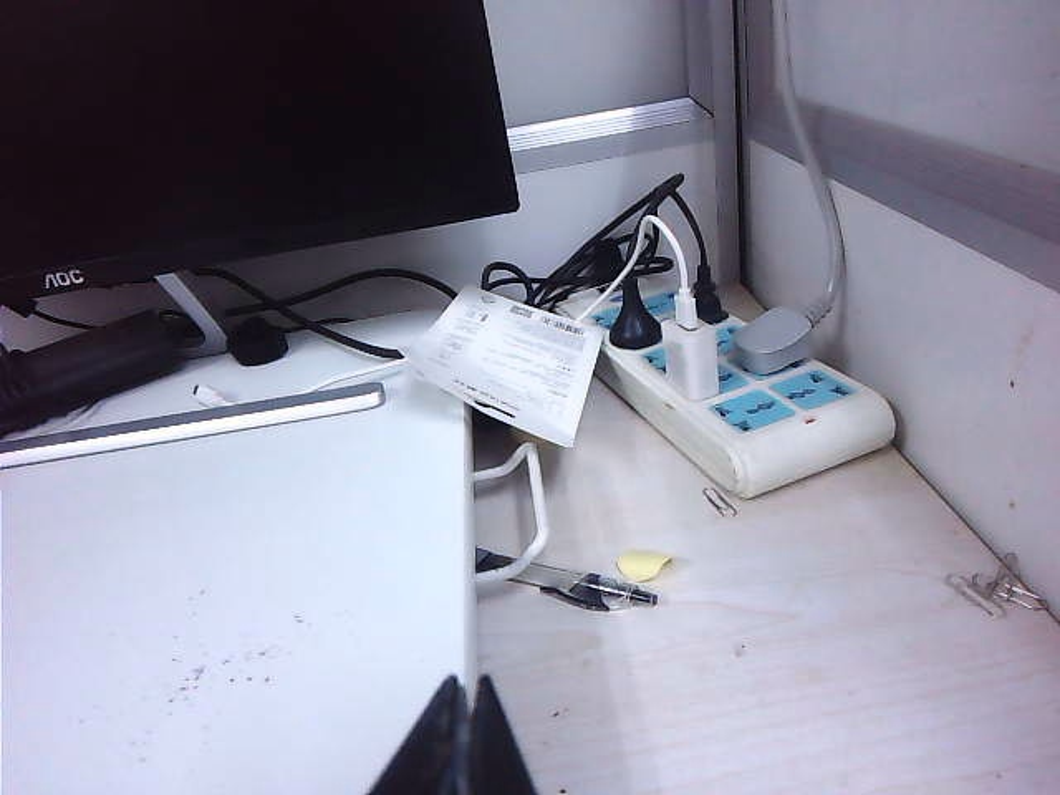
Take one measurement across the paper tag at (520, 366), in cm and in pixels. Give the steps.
Actual span ≈ 10.3 cm
Edges: (421, 336), (586, 387)
Apparent span = sqrt((586 - 421)^2 + (387 - 336)^2) = 173 px
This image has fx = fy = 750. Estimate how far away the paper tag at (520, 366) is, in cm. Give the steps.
Distance = focal length * actual span / apparent span = 750 * 10.3 / 173 = 44.7 cm
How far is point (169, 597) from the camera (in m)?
0.311
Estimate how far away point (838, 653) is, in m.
0.309
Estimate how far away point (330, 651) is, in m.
0.270
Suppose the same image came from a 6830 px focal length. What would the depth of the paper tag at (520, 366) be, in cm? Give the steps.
Distance = focal length * actual span / apparent span = 6830 * 10.3 / 173 = 406.6 cm
